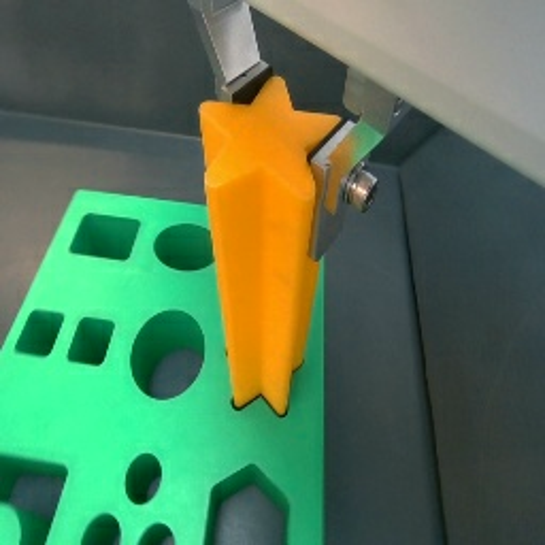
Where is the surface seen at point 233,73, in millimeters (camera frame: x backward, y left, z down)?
(-127, 13, -57)

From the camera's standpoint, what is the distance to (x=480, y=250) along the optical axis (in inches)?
11.30

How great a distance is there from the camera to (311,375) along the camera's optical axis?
0.236 m

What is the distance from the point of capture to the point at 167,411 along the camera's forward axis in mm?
220

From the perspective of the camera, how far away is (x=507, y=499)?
218mm

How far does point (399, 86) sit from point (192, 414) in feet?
0.642

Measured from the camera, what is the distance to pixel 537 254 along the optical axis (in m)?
0.250

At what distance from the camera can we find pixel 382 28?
2.75 inches

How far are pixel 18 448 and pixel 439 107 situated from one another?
0.260m

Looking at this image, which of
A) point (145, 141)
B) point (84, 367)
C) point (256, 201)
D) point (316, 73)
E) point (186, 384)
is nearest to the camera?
point (256, 201)

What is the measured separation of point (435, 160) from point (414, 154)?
0.038 metres

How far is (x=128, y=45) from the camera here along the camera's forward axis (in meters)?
0.365

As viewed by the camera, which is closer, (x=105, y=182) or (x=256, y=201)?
(x=256, y=201)

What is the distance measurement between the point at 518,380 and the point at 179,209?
11.17 inches

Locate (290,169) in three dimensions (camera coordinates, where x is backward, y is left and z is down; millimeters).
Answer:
(-108, -8, -25)

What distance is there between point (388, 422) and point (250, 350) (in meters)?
0.159

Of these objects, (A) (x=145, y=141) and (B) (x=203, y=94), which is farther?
(A) (x=145, y=141)

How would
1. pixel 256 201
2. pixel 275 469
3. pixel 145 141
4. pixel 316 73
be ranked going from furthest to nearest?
pixel 145 141 > pixel 316 73 > pixel 275 469 > pixel 256 201

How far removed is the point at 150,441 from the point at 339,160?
179 mm

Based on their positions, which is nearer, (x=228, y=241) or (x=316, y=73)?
(x=228, y=241)

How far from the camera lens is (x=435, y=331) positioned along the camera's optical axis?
297mm

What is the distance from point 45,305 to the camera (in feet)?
0.826

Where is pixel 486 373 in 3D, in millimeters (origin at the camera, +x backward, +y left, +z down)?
(-251, -168, 58)
